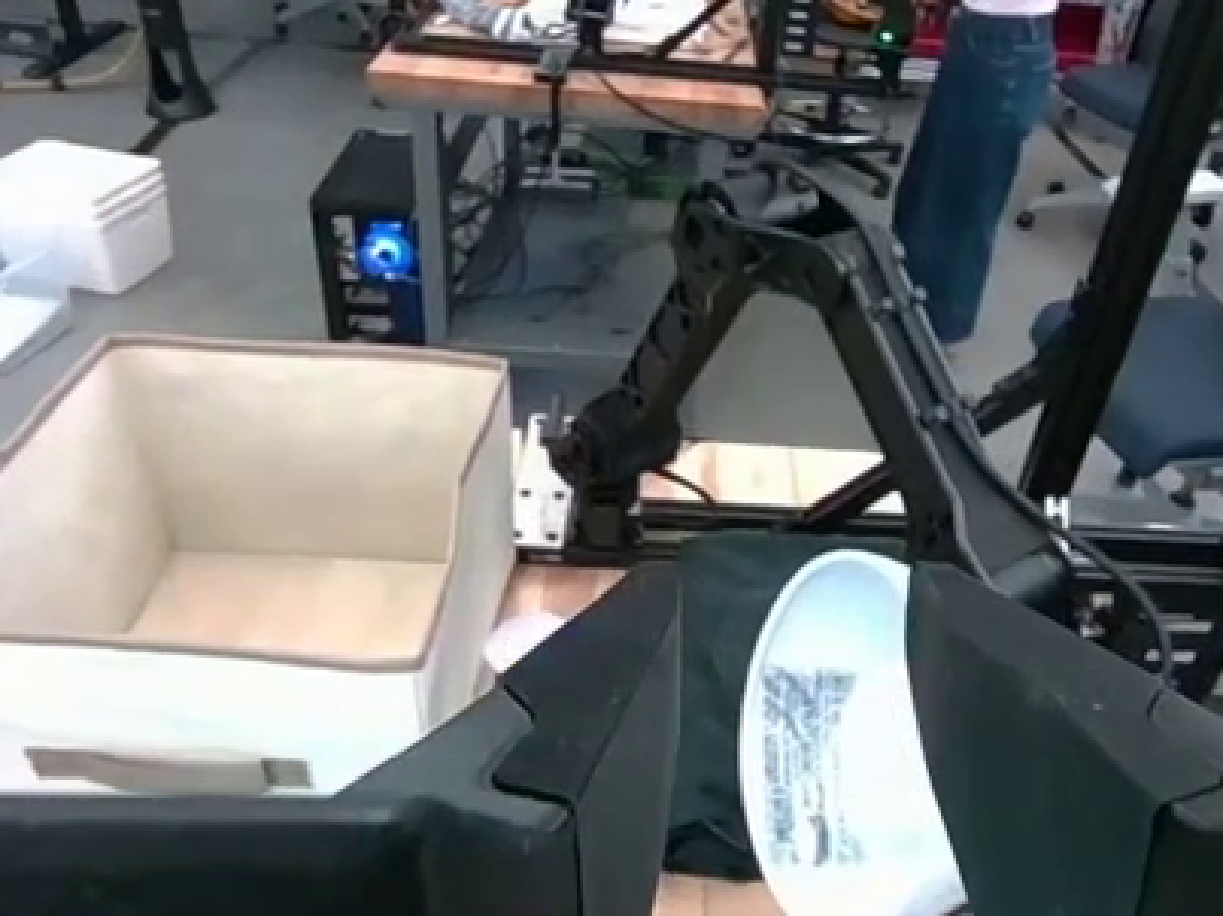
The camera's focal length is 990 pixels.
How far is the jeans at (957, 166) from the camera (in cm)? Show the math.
Physical size ~ 24.6 cm
Opposite edges: (912, 152), (1011, 183)
Size in pixels = sqrt((1011 - 912)**2 + (183 - 152)**2) = 104 px
Depth = focal length * physical size / size in pixels = 990 * 24.6 / 104 = 234.2 cm
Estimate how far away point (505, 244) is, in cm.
265.4
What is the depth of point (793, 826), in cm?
36.5
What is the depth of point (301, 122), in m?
3.48
